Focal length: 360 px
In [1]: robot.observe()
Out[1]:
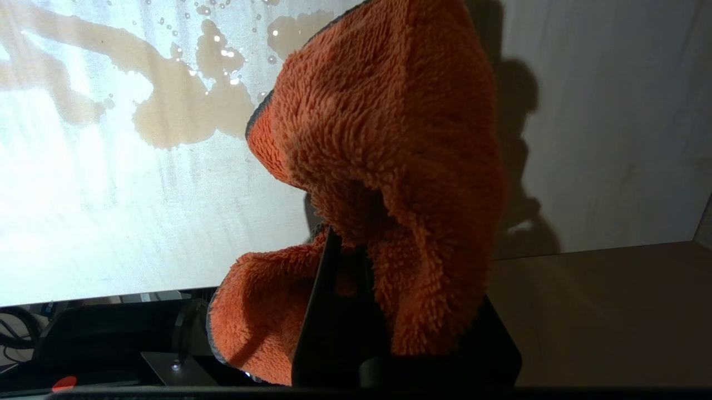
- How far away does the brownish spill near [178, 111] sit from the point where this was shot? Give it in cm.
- 21cm
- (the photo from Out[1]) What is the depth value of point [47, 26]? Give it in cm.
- 19cm
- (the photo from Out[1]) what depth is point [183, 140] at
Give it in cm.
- 21cm
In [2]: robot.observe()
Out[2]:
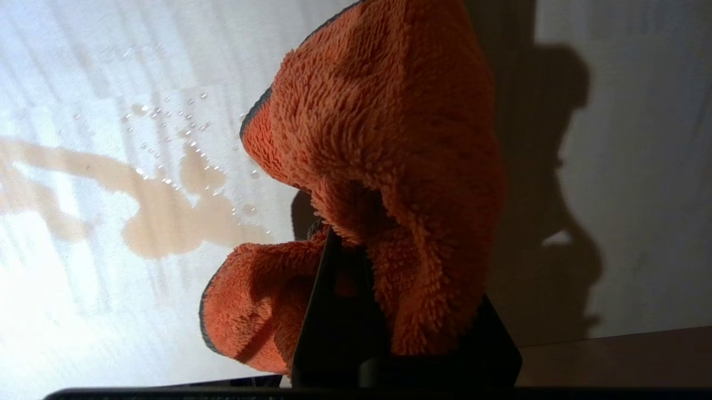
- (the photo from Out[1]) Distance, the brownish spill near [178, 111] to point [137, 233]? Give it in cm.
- 9cm
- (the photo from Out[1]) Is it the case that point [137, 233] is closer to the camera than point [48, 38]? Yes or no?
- no
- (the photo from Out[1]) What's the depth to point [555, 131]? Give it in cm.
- 22cm
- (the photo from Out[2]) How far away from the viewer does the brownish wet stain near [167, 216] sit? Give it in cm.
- 21cm
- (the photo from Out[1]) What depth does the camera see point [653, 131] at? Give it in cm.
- 23cm
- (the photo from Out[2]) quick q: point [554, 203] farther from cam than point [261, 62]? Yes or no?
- yes
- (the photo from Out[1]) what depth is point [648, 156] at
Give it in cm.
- 23cm
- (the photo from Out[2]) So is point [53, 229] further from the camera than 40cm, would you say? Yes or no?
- no
